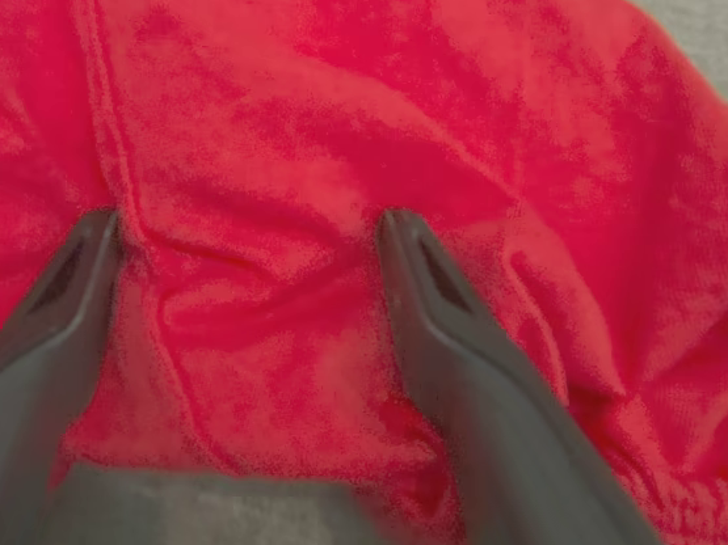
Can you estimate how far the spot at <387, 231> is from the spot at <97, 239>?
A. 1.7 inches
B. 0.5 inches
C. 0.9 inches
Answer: A.
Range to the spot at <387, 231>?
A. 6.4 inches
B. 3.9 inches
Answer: B.
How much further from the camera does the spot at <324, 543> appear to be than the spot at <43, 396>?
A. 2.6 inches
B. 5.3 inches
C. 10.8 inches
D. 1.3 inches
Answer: D.
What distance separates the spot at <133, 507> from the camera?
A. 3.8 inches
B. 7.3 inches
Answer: A.
